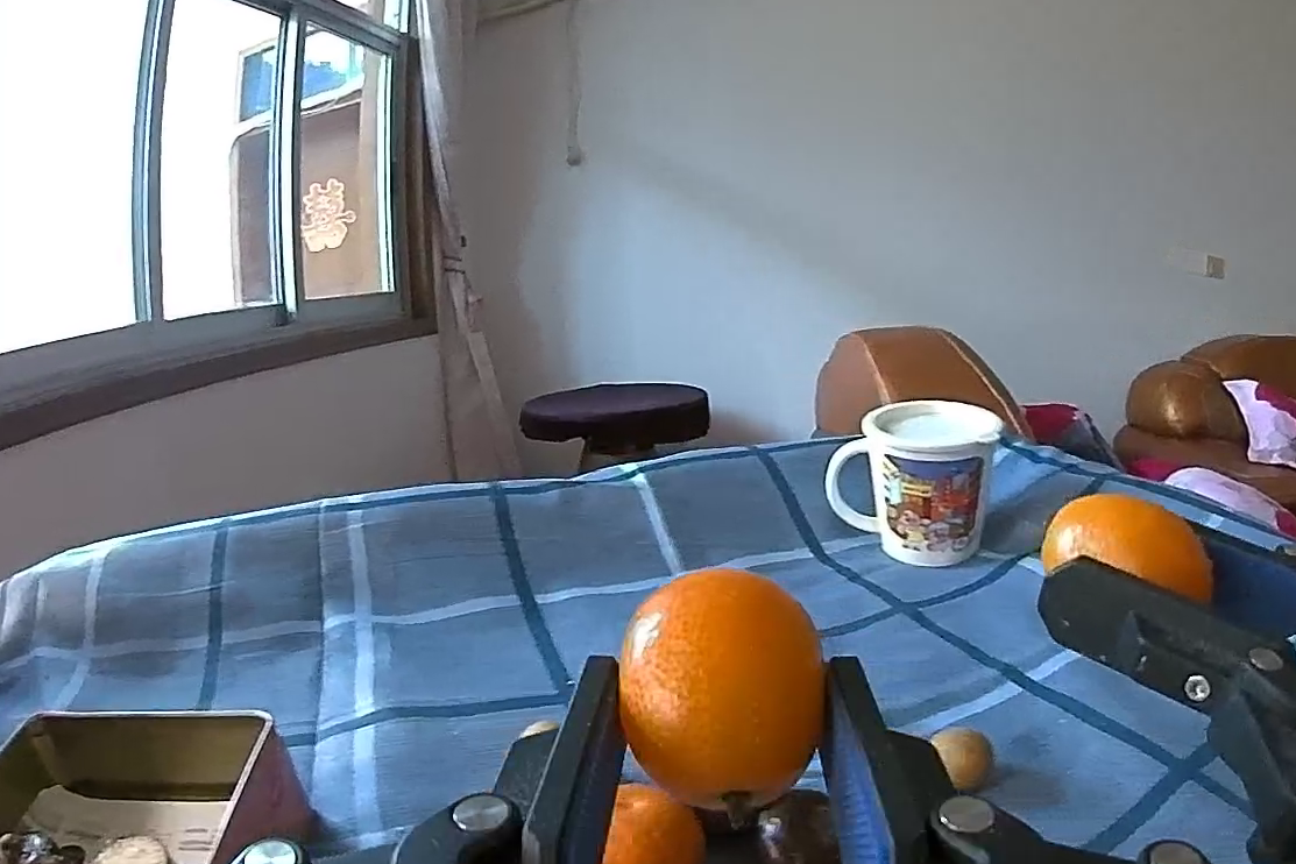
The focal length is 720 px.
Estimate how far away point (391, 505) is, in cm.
46.6
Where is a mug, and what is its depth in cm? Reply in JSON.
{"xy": [930, 448], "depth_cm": 45.0}
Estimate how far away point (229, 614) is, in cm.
37.4
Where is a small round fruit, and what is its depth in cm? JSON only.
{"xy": [652, 848], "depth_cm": 20.4}
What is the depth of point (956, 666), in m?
0.36
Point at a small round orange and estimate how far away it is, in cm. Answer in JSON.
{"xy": [1125, 532], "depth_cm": 13.1}
